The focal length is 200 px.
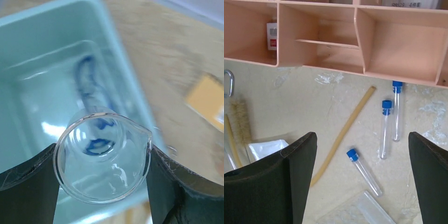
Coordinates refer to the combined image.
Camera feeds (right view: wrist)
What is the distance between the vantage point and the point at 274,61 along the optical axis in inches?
10.58

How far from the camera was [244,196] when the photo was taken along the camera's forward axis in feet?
0.21

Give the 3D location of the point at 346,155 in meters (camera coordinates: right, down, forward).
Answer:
(0.018, 0.067, 0.313)

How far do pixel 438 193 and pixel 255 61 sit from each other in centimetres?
22.4

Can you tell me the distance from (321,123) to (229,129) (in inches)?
7.58

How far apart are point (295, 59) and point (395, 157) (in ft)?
0.60

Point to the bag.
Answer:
(268, 149)

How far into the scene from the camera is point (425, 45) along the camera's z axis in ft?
0.69

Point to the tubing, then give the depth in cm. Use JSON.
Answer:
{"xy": [343, 135], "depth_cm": 30.6}

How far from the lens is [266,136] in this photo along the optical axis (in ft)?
1.22

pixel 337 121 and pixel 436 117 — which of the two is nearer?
pixel 436 117

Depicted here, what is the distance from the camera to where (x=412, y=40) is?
214mm

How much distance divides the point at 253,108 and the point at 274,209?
0.31 m

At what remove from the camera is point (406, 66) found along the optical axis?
0.725 ft

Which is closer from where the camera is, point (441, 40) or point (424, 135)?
point (441, 40)

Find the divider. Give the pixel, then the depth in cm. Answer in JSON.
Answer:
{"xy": [396, 42], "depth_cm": 22.1}

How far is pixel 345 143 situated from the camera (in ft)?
1.01

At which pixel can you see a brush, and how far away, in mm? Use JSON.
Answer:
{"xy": [241, 123], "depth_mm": 369}

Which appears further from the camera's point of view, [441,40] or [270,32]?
[270,32]

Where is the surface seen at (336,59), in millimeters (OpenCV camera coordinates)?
(2, -69, 274)

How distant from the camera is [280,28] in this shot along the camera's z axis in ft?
0.69
